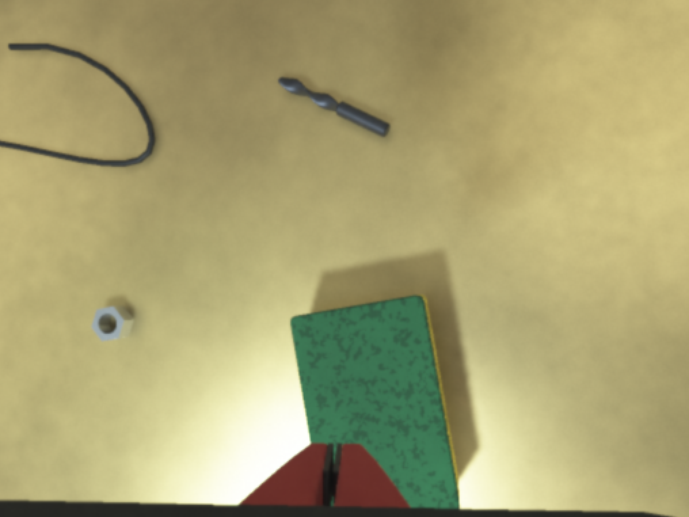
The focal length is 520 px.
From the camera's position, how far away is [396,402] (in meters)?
0.251

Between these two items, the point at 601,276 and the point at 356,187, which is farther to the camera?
the point at 356,187

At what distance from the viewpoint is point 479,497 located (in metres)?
0.274

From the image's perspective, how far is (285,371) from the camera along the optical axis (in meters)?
0.300

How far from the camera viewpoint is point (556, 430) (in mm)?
268

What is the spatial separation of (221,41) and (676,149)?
0.856 ft

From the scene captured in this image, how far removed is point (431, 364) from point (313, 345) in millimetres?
59

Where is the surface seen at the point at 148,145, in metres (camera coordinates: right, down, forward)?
(-0.119, -0.068, 0.322)

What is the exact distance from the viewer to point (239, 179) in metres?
0.313

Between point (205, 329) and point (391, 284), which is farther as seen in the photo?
point (205, 329)

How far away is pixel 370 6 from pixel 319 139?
0.080m

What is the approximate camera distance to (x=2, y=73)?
351 millimetres

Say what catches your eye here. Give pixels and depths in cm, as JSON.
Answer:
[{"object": "sponge", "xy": [380, 392], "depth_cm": 25.3}, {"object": "nut", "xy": [103, 323], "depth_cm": 31.9}]

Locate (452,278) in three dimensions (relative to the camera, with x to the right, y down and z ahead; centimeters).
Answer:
(5.9, 1.1, 28.4)

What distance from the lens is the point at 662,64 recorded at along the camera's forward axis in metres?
0.270

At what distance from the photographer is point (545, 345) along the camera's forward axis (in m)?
0.272

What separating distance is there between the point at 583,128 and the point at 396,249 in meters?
0.117

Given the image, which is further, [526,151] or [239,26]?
[239,26]
